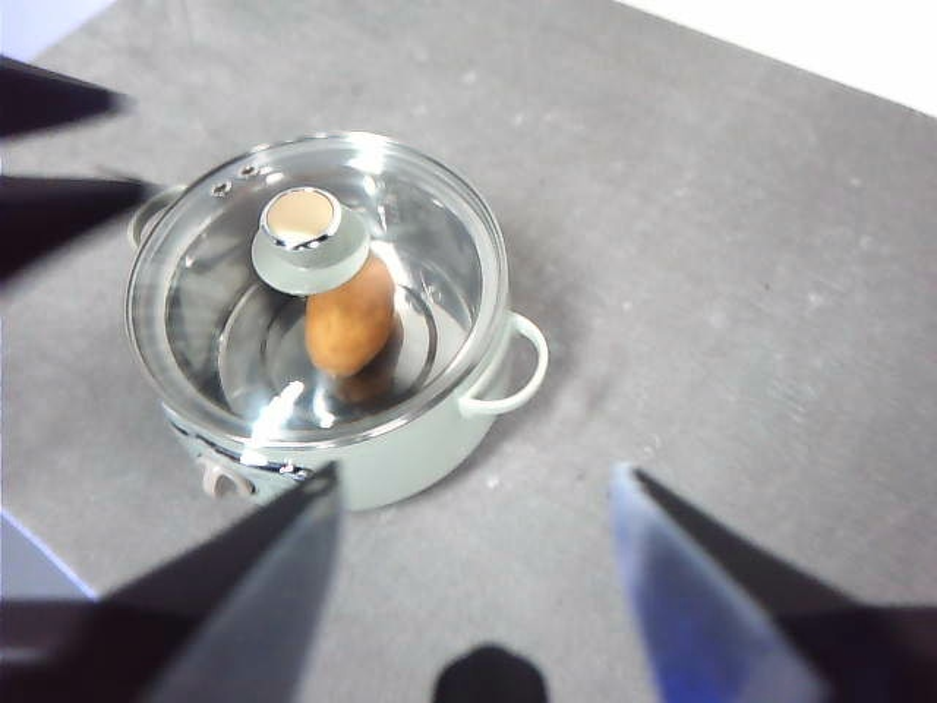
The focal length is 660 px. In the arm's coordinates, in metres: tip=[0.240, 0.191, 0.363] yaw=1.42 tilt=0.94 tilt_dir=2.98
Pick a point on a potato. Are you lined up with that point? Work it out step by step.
Potato: at (349, 325)
Spot straight below the gripper: (463, 682)
Gap right in the image ~ -0.082 m
Gap up in the image ~ 0.200 m
Image right, in the arm's axes = (cos(yaw), sin(yaw)) = (cos(1.42), sin(1.42)) = (0.150, 0.989)
Image up, in the arm's axes = (-sin(yaw), cos(yaw)) = (-0.989, 0.150)
Move = gap right * image right + gap up * image up = -0.082 * (0.150, 0.989) + 0.200 * (-0.989, 0.150) = (-0.210, -0.051) m
Goal = tip + move = (0.240, 0.191) + (-0.210, -0.051) = (0.030, 0.140) m
Length of the move = sqrt((-0.210)**2 + (-0.051)**2) = 0.216 m
Lined up (within 0.02 m)? 0.216 >= 0.02, so no
